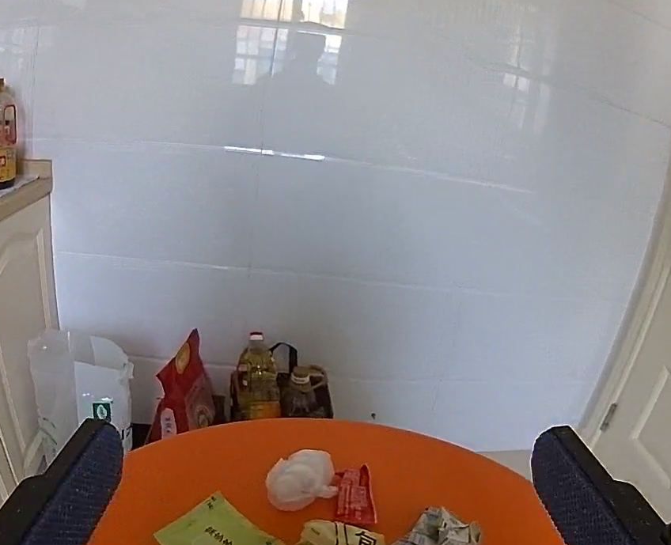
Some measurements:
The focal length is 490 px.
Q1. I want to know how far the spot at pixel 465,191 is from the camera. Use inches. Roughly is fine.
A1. Looks like 52 in.

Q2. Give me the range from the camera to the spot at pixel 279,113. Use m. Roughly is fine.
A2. About 1.20 m.

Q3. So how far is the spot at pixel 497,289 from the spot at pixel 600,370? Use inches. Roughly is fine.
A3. The distance is about 19 in.

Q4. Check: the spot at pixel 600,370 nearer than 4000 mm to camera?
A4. yes

